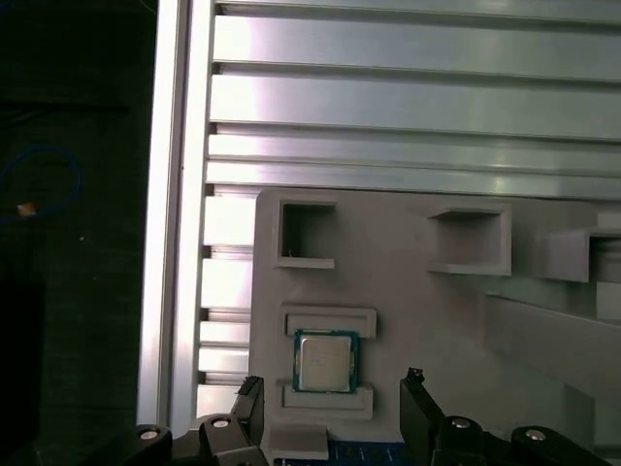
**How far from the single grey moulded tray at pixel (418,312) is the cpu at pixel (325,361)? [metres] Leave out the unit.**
0.066

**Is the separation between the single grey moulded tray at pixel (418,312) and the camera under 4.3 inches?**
No

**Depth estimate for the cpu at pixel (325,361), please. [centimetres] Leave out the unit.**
22.4

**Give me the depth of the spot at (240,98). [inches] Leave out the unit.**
9.8

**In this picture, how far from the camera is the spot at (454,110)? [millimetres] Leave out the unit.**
251

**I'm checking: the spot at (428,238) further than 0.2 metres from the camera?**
Yes

